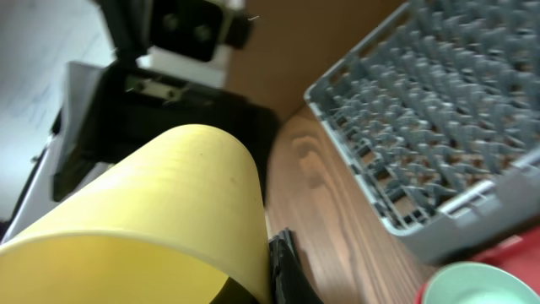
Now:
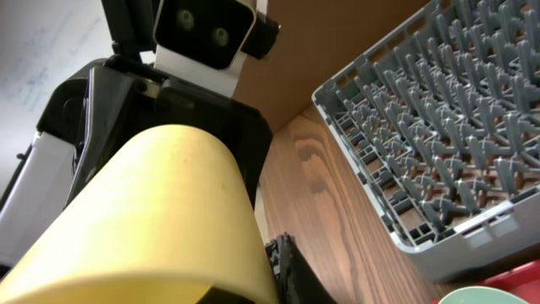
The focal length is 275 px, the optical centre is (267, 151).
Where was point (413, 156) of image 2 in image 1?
[404, 146]
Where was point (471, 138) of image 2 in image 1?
[455, 123]
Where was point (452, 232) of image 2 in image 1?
[441, 214]
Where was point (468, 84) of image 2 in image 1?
[454, 73]
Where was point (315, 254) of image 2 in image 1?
[315, 247]
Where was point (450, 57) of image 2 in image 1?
[434, 48]
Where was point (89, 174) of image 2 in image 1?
moved
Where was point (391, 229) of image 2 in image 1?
[383, 215]
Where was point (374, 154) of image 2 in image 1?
[367, 147]
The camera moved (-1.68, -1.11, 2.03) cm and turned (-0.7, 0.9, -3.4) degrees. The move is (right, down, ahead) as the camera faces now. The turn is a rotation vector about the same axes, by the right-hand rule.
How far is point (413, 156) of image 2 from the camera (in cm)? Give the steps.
Same point in image 1: (404, 146)
Lens distortion: small
Corrected for the turn = (404, 146) rotated by (0.7, -0.9, 3.4) degrees = (399, 151)
Disparity in x = 399 − 413 = -14 px
Pixels from centre = 399 − 267 = 132 px
Depth = (focal length × move right − pixels from centre × move ahead) / disparity = (275 × (-1.68) − 132 × 2.03) / (-14) = (-462 − 267.96) / (-14) = -729.96 / (-14) = 52.1 cm
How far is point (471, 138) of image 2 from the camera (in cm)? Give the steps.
Same point in image 1: (455, 123)
Lens distortion: small
Corrected for the turn = (455, 123) rotated by (0.7, -0.9, 3.4) degrees = (450, 131)
Disparity in x = 450 − 471 = -21 px
Pixels from centre = 450 − 267 = 183 px
Depth = (focal length × move right − pixels from centre × move ahead) / disparity = (275 × (-1.68) − 183 × 2.03) / (-21) = (-462 − 371.49) / (-21) = -833.49 / (-21) = 39.7 cm
